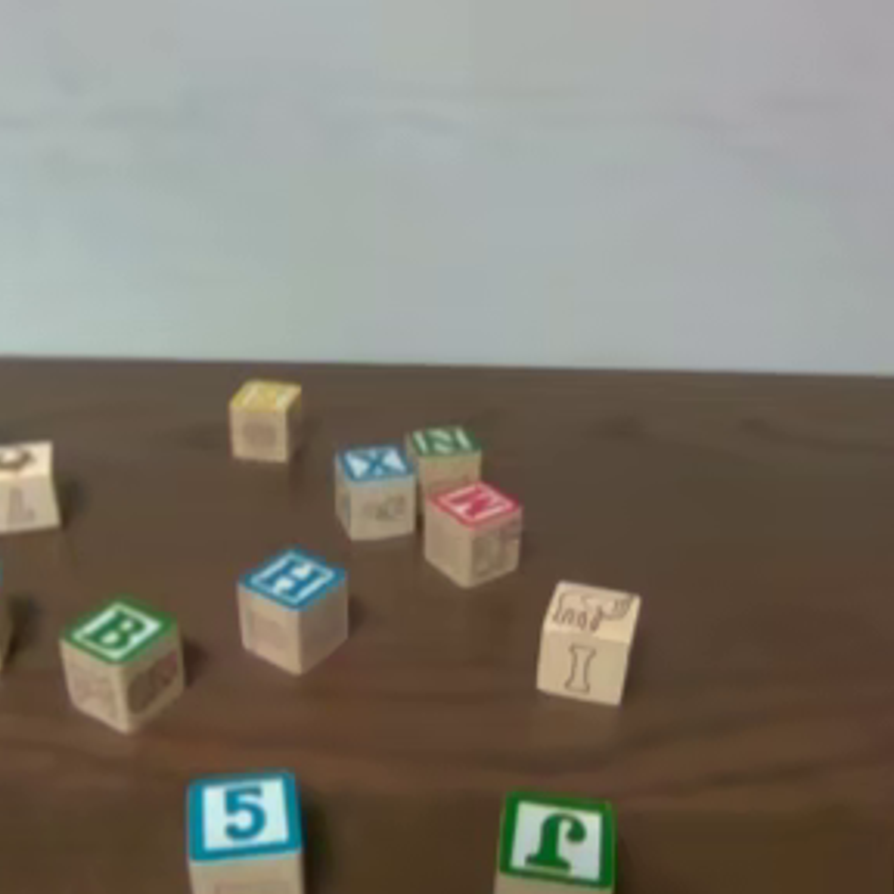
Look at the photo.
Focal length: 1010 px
To be in the horizontal centre of the wrist-camera image, the plain engraved block seen at (594, 616) would need to be nudged to the left.
The green block seen at (557, 830) is the target; the vertical direction the plain engraved block seen at (594, 616) needs to travel in the image is down.
